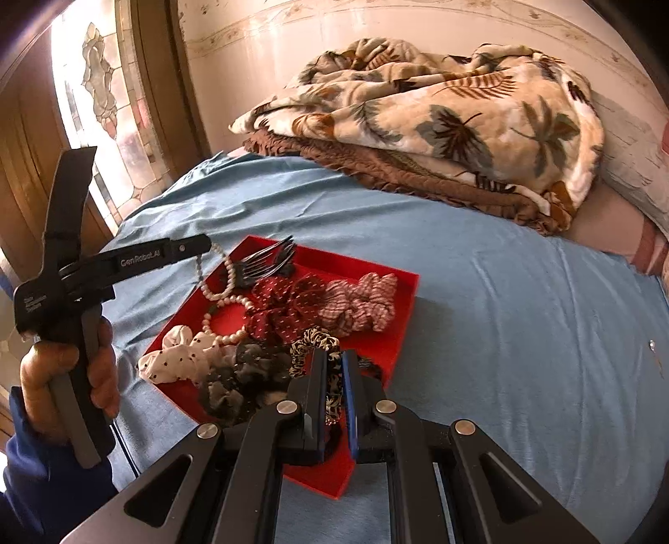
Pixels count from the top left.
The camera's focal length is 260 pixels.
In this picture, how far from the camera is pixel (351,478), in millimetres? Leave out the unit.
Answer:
168
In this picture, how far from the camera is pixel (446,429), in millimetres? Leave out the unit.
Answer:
68
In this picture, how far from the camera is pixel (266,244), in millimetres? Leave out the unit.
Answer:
342
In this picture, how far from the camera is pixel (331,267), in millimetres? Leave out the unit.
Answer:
319
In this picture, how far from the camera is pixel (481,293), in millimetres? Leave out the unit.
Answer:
289
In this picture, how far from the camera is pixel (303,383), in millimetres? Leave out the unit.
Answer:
95
